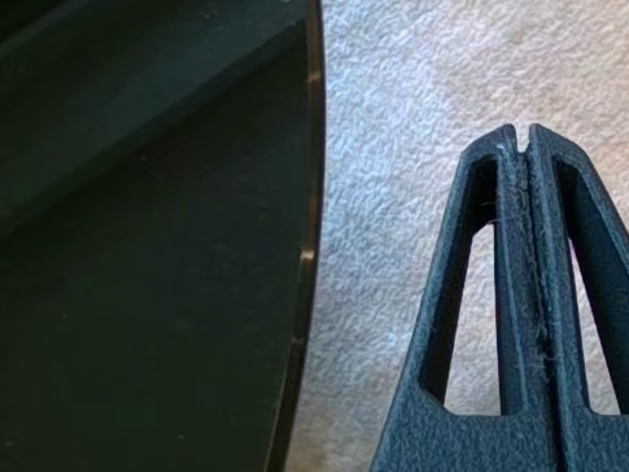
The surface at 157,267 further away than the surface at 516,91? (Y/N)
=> N.
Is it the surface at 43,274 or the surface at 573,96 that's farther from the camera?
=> The surface at 573,96.
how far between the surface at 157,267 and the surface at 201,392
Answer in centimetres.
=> 3.9 cm.
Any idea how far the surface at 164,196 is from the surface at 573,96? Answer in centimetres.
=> 51.7 cm.
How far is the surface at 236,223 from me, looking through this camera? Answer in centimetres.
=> 26.1 cm.
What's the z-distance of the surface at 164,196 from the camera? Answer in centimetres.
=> 26.6 cm.
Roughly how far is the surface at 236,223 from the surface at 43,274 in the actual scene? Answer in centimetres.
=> 6.0 cm.
